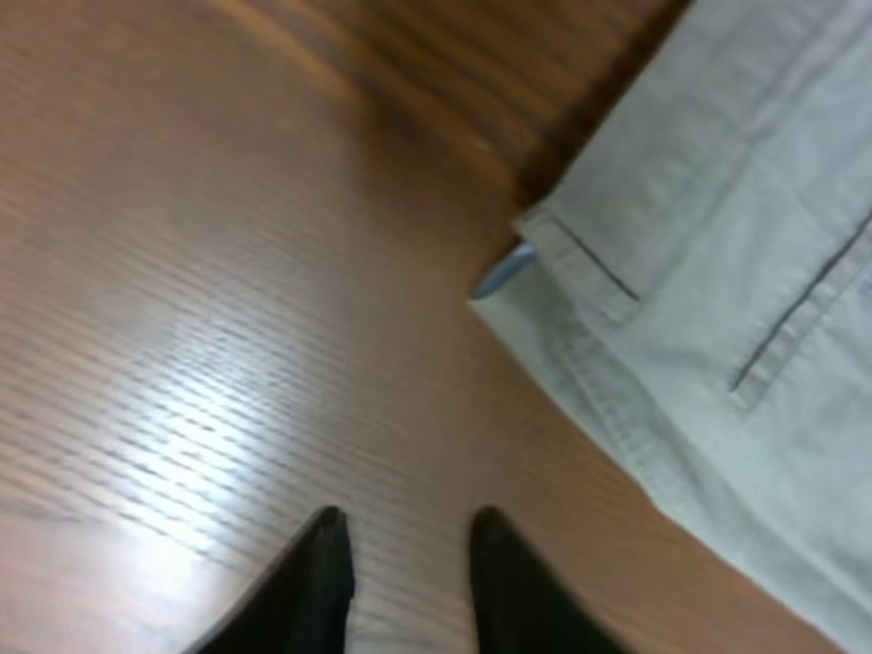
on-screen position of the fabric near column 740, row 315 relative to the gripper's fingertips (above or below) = above
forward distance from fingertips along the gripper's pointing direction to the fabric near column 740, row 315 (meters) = 0.140
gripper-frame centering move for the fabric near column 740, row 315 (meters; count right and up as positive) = [0.130, -0.025]
